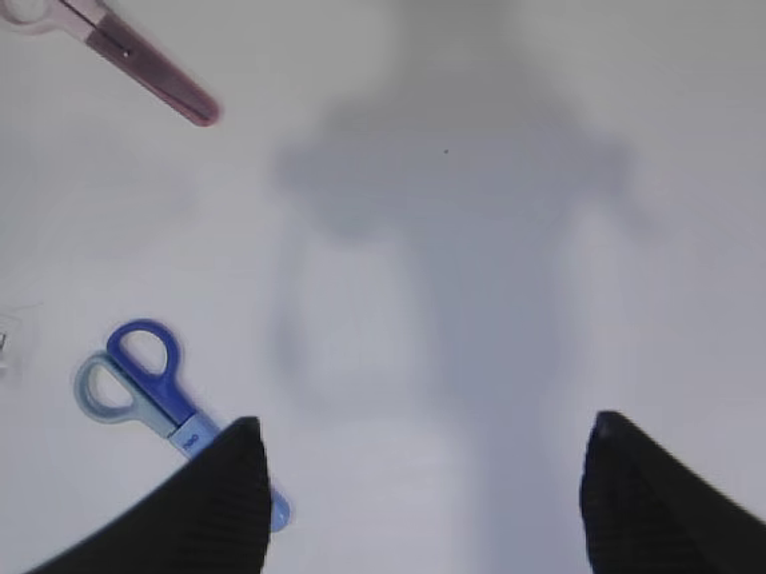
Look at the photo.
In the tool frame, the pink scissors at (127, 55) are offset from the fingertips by 14 cm to the left, 5 cm up and 24 cm forward.
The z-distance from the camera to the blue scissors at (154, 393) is 31 cm.
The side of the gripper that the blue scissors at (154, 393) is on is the left.
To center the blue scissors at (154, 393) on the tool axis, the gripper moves 12 cm to the left and 10 cm down.
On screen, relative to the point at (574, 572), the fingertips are higher.
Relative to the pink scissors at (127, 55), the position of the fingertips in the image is lower.
